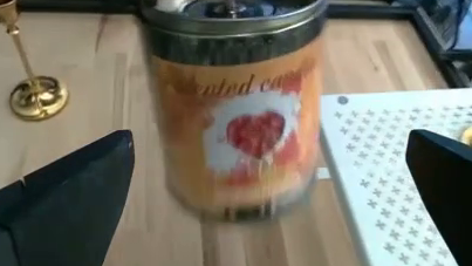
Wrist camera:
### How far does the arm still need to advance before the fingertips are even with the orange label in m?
0.023 meters

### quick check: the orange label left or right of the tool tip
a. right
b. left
b. left

